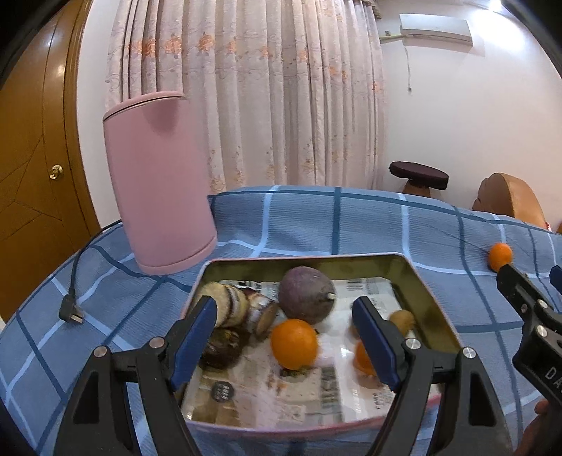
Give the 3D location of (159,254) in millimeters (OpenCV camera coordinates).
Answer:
(-159, 16, 247)

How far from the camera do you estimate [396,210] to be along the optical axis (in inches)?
11.25

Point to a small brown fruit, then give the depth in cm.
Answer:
(402,317), 15.6 cm

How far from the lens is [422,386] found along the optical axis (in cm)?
4.6

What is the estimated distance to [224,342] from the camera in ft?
0.482

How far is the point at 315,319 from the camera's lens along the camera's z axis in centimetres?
16.4

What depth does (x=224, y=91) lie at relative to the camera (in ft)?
2.688

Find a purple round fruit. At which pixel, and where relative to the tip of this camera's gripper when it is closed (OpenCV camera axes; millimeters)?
[305, 294], offset (17, 6, 31)

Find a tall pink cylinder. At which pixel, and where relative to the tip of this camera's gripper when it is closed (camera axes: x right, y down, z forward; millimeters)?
(157, 182), offset (-143, -103, 81)

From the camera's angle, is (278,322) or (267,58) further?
(267,58)

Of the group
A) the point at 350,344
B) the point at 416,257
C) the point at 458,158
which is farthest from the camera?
the point at 458,158

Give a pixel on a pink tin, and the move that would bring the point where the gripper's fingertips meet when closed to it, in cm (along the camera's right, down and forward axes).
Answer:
(427, 298), offset (12.4, 1.4, 2.0)

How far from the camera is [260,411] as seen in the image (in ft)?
0.385

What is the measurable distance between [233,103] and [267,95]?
0.206m

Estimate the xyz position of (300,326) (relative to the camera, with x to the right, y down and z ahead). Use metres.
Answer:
(0.013, 0.061, 0.147)

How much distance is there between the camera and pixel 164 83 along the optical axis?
1.973ft

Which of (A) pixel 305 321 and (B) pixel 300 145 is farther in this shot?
(B) pixel 300 145

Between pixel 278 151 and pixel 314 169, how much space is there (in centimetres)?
31.4

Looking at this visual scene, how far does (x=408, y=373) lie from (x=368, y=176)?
2.317m

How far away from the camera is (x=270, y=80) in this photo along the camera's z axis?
952mm

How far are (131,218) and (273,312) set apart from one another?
0.686ft
